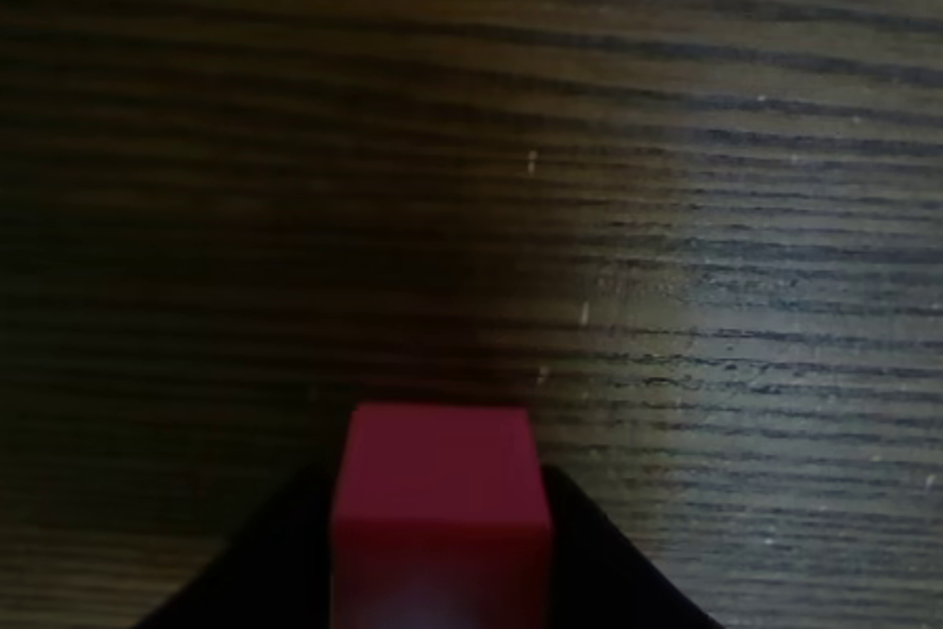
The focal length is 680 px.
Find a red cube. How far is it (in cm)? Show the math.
Location: (443, 521)
Edges: (334, 516), (550, 516)
Size in pixels = 550 − 334 = 216 px
Actual size ≈ 2.5 cm
Depth = focal length × actual size / size in pixels = 680 × 2.5 / 216 = 7.9 cm
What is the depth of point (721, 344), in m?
0.099
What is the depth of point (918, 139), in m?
0.091
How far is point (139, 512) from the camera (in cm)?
10.9
